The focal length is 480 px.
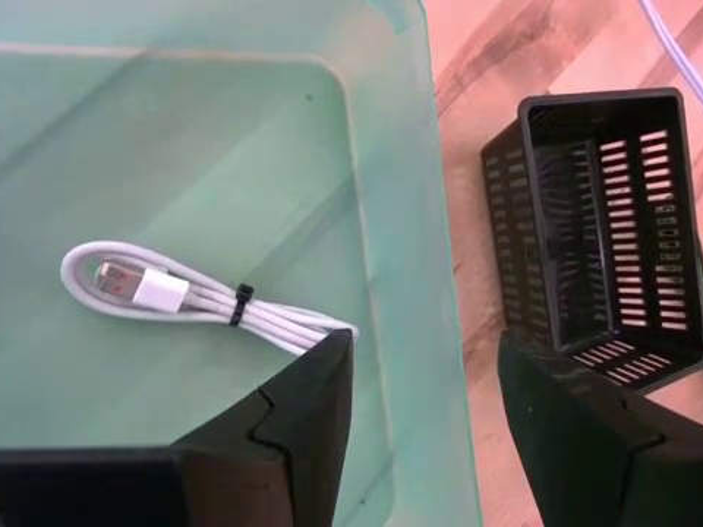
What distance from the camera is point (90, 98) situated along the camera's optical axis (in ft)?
0.64

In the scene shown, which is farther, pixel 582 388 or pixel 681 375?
pixel 681 375

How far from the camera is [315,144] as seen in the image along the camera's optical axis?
0.743ft

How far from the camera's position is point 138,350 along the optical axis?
201 mm

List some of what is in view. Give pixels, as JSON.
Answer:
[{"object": "coiled white cable", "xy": [191, 299]}]

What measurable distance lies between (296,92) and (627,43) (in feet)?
0.75

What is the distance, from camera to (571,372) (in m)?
0.08

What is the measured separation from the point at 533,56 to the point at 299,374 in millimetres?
264

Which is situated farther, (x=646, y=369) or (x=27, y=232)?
(x=646, y=369)

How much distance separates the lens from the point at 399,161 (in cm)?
24.2

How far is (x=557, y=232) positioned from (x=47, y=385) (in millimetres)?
266

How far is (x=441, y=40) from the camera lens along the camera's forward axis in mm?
250

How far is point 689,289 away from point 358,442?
0.20 meters

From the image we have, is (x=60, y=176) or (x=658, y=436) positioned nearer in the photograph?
(x=658, y=436)

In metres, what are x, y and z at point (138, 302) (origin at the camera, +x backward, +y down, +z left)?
(-0.186, 0.015, 0.081)

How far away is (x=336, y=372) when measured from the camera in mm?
84

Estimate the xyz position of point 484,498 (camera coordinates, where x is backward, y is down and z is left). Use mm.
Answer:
(-265, 135, -76)

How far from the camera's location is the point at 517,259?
23.6 centimetres
